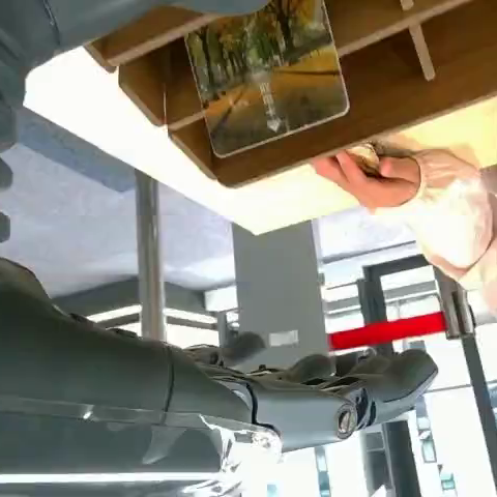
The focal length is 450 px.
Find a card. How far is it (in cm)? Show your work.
Pixel: (267, 67)
Opposite edges: (197, 92), (336, 54)
Size in the image = sqrt((336 - 197)^2 + (92 - 54)^2) = 144 px
Physical size ≈ 5.2 cm
Depth = focal length * physical size / size in the image = 450 * 5.2 / 144 = 16.2 cm
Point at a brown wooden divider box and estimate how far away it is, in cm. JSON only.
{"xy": [450, 62], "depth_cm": 16.1}
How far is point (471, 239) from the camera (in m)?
0.580
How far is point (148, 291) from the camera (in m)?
1.393
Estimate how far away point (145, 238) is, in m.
1.454
